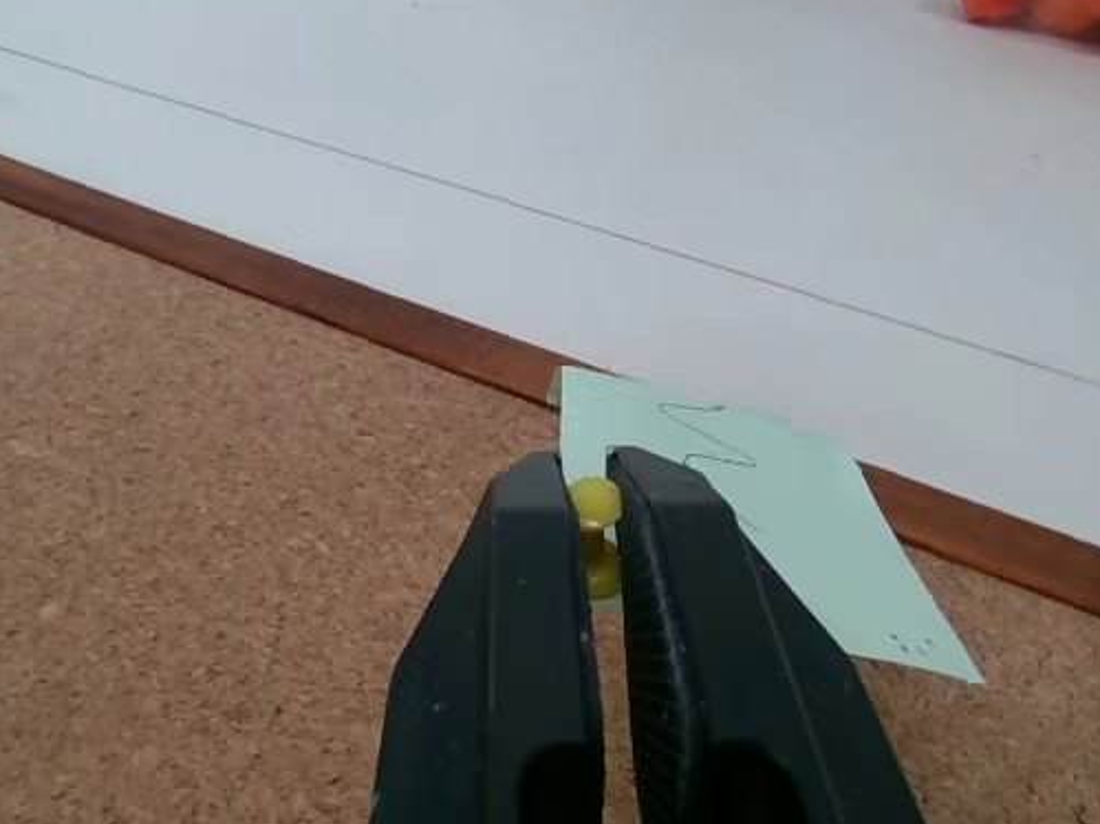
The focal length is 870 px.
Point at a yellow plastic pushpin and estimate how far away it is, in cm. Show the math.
Location: (594, 494)
Edges: (596, 479), (596, 598)
Apparent size = 598 − 479 = 119 px
Real size ≈ 1.3 cm
Distance = focal length × real size / apparent size = 870 × 1.3 / 119 = 9.5 cm
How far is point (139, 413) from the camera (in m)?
0.20
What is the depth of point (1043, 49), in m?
0.45
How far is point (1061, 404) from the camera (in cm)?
23.3
